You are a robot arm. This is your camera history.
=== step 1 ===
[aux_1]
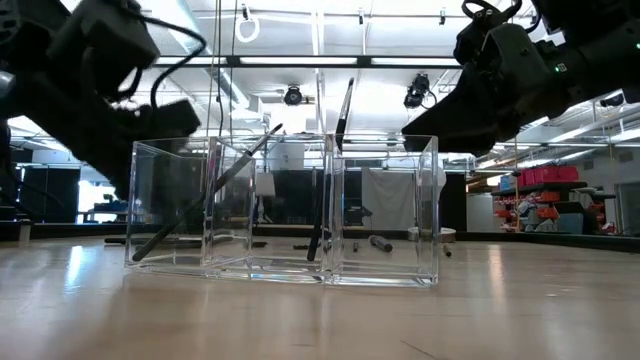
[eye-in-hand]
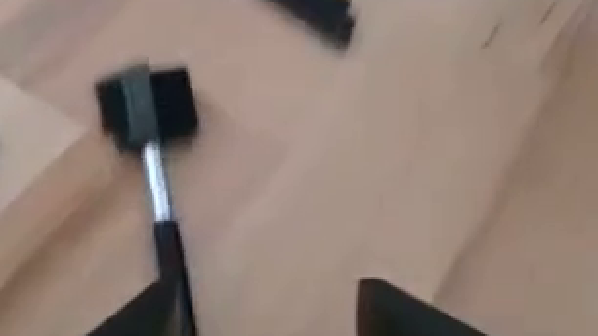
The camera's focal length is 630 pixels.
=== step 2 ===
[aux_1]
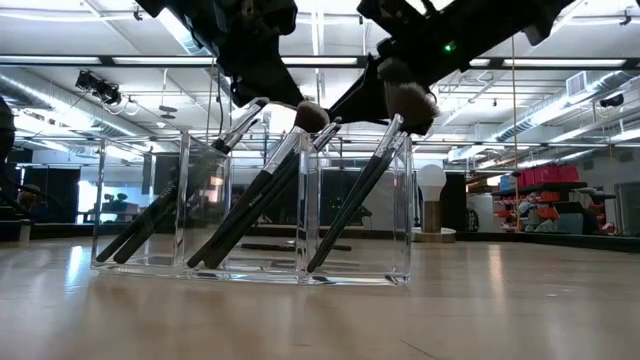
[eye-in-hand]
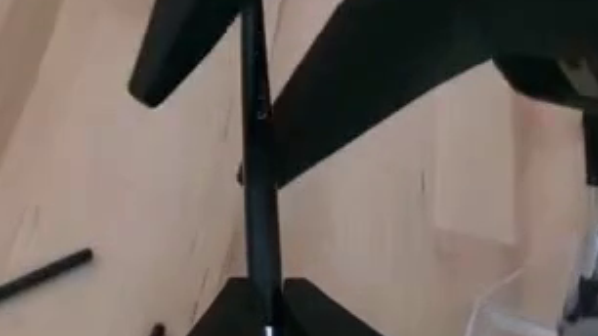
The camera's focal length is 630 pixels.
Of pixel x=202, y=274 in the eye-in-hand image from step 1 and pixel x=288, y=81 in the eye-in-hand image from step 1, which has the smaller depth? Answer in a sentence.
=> Pixel x=202, y=274 in the eye-in-hand image from step 1 is closer.
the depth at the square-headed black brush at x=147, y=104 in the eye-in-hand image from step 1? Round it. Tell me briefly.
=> 6 inches.
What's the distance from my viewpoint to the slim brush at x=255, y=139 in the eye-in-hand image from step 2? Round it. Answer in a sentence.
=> I'd estimate 5 inches.
